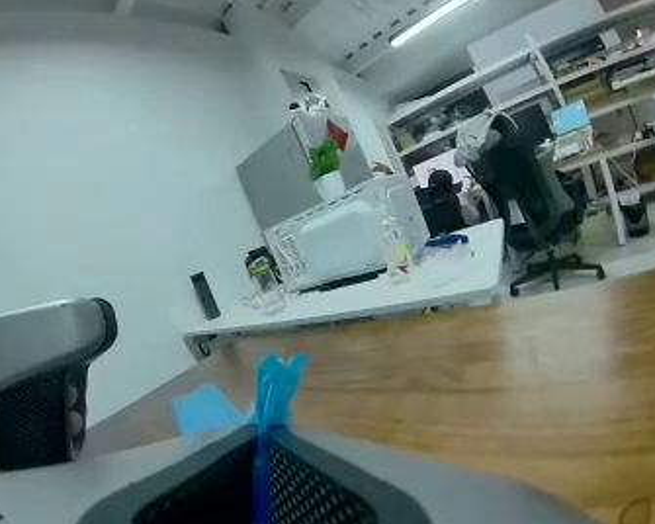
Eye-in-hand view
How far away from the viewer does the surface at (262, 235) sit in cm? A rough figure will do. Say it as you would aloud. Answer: One hundred sixty-nine centimetres
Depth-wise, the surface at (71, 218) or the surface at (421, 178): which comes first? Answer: The surface at (71, 218)
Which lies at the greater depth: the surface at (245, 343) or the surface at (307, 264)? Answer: The surface at (307, 264)
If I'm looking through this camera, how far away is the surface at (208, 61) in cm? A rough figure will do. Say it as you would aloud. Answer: One hundred sixty-eight centimetres
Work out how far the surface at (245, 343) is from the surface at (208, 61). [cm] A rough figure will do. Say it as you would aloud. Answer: One hundred ninety-two centimetres
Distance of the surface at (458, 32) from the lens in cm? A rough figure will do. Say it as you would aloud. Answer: Three hundred seventeen centimetres
